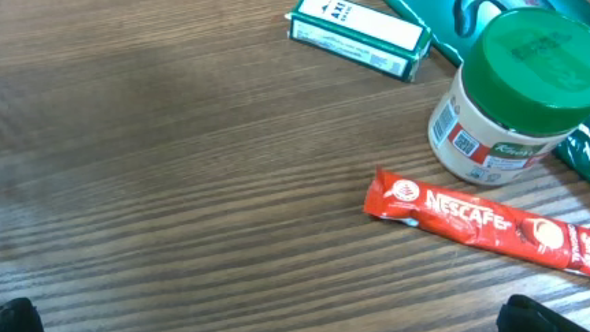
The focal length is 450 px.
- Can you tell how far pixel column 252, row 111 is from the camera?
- Around 0.292 metres.
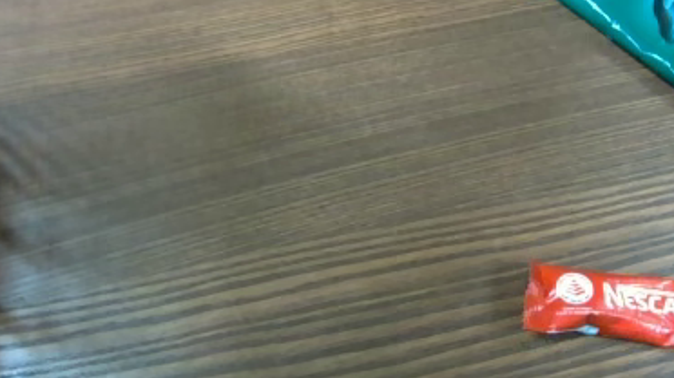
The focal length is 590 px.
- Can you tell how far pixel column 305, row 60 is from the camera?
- Around 0.328 metres.
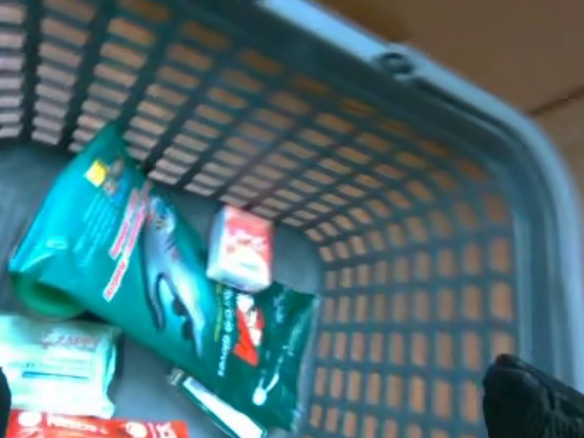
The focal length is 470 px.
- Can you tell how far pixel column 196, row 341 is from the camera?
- Around 0.352 metres.
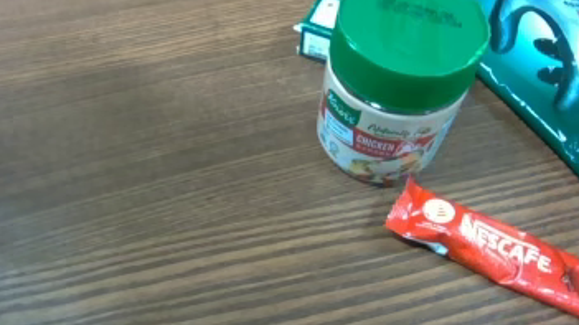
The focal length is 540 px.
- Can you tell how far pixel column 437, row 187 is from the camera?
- Around 0.284 metres.
